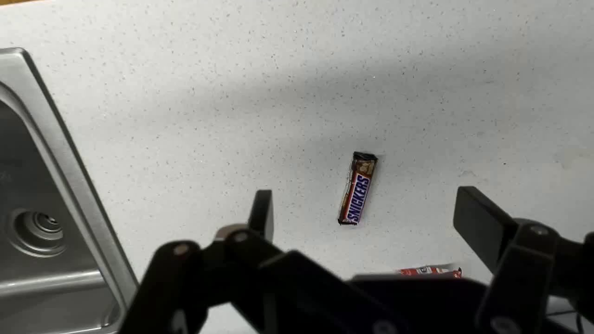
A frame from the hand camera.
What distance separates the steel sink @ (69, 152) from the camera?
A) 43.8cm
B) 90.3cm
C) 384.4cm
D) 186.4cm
A
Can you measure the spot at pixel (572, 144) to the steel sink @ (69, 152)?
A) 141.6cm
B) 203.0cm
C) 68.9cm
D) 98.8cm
C
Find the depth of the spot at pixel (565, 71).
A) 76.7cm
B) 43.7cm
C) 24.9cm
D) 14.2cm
B
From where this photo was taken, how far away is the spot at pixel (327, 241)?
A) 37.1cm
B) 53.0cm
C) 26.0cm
B
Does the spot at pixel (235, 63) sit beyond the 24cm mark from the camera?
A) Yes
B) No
A
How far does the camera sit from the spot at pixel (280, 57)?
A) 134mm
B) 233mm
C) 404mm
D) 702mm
C
